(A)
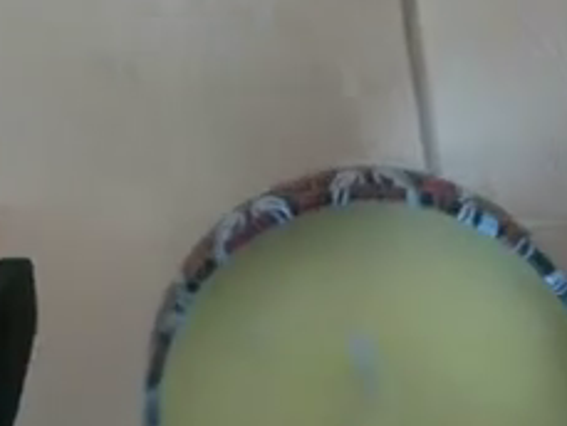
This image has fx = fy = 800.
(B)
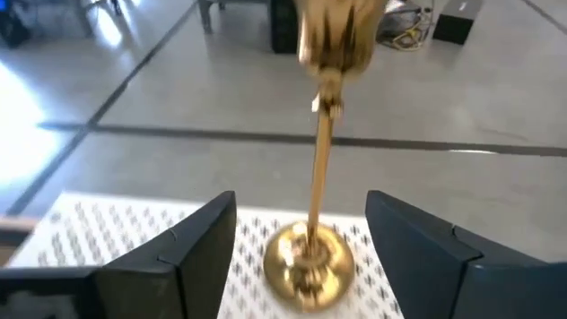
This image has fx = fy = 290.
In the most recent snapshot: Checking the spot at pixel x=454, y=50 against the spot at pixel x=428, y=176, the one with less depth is the spot at pixel x=428, y=176.
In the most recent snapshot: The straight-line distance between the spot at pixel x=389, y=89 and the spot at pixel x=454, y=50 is 93 cm.
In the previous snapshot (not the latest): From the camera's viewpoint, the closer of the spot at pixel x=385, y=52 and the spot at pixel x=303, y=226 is the spot at pixel x=303, y=226.
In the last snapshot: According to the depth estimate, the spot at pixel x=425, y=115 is 212 cm from the camera.
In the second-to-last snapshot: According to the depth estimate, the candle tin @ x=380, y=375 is 11 cm from the camera.
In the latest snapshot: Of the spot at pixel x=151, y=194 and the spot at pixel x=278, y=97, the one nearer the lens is the spot at pixel x=151, y=194.
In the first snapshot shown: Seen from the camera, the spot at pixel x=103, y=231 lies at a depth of 15 cm.
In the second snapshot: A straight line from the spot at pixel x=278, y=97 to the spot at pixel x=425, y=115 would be 108 cm long.
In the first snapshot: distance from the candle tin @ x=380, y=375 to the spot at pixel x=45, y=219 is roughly 8 cm
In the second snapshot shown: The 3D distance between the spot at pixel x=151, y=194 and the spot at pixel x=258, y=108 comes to 90 cm.
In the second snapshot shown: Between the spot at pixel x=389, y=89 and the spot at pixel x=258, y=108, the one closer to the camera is the spot at pixel x=258, y=108.
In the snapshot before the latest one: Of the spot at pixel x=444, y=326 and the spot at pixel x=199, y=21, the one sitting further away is the spot at pixel x=199, y=21.
